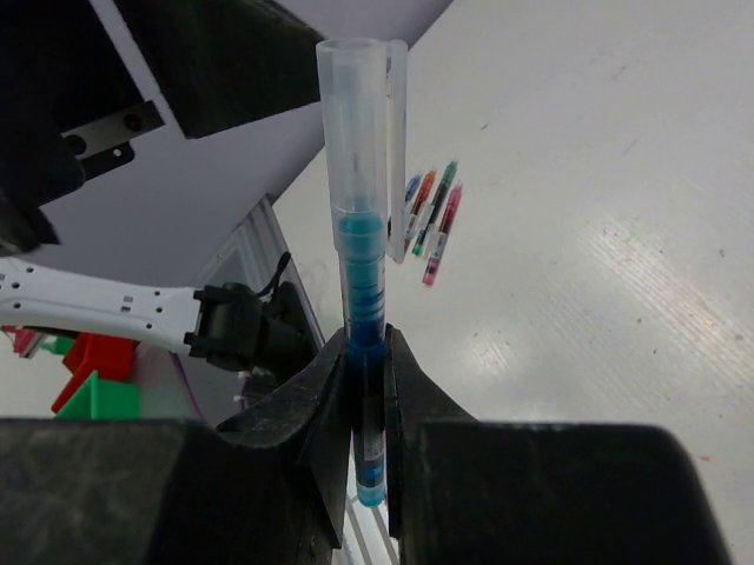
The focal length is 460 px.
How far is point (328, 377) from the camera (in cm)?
10.2
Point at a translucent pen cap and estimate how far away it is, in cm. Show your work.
Location: (362, 71)
Opposite edges: (361, 38), (366, 213)
Size in the image = √((366 − 361)² + (213 − 38)²) = 175 px
Actual size ≈ 3.0 cm
Depth = focal length × actual size ÷ size in the image = 460 × 3.0 ÷ 175 = 7.9 cm
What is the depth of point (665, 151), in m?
0.392
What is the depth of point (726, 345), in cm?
32.2
